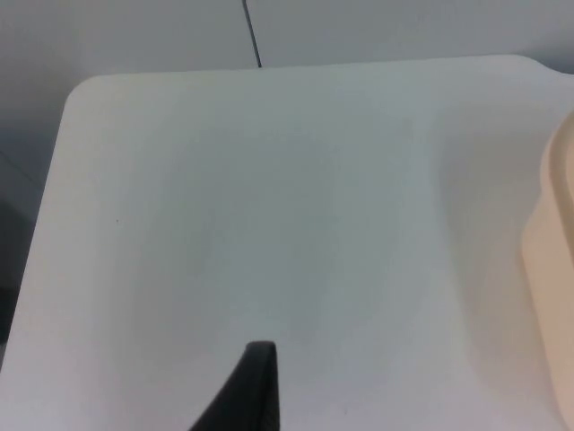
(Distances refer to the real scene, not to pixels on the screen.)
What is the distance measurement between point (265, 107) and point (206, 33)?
91 millimetres

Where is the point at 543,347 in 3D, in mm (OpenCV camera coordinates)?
(198, 95, 435)

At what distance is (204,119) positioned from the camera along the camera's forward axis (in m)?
0.570

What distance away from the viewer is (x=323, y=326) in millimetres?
461

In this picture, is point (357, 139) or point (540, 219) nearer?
point (540, 219)

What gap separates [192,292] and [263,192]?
115 mm

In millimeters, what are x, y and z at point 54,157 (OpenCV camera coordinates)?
(-243, -70, 571)

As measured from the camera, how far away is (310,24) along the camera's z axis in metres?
0.531

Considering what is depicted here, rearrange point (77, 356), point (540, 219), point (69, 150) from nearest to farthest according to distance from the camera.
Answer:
point (540, 219), point (77, 356), point (69, 150)

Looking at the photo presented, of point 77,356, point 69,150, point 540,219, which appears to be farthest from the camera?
point 69,150

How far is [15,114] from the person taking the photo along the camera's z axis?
0.684 metres

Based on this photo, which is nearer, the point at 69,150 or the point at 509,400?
the point at 509,400

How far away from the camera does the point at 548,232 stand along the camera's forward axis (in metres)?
0.378

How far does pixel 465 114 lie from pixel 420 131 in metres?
0.047

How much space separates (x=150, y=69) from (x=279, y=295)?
29.7cm

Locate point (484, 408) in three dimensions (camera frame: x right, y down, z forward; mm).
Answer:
(147, 138, 421)

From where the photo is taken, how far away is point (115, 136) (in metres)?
0.574

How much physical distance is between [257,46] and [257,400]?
493 millimetres

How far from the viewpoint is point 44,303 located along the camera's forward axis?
49.9 centimetres

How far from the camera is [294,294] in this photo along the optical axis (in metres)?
0.476

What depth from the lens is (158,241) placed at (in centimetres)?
51.4

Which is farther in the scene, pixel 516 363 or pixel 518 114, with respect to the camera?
pixel 518 114

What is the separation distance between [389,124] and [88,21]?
308 millimetres
